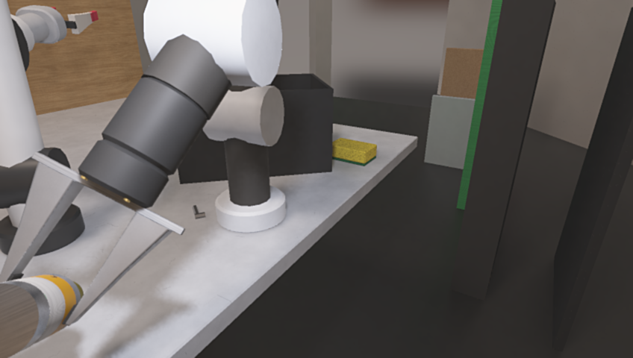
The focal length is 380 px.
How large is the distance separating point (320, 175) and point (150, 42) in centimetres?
48.1

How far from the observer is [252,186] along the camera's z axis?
557 millimetres

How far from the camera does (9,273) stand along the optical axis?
0.270 meters

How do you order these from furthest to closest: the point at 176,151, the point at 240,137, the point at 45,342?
1. the point at 240,137
2. the point at 45,342
3. the point at 176,151

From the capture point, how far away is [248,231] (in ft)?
1.834

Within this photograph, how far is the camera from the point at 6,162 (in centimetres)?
47.5

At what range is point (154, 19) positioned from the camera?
311mm

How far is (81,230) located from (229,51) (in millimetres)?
416

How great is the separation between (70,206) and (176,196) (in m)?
0.162

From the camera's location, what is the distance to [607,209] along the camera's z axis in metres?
1.180

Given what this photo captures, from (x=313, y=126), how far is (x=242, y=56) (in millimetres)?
436

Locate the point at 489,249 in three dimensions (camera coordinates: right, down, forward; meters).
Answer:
(0.720, 0.294, 1.573)

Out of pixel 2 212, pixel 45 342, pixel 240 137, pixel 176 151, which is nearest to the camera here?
pixel 176 151

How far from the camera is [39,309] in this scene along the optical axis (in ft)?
0.776

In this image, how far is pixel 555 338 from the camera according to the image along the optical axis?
1.412 metres

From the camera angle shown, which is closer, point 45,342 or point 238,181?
point 45,342

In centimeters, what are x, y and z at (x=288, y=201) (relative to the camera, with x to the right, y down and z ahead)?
(-4.9, 4.0, 65.8)

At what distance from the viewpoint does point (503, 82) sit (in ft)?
4.365

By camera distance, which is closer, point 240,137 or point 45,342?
point 45,342

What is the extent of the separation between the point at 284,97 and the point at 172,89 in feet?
1.364

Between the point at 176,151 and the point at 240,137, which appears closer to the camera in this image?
the point at 176,151

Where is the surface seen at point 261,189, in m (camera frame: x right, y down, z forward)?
(-0.082, 0.016, 0.567)

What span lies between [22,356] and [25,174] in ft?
0.746
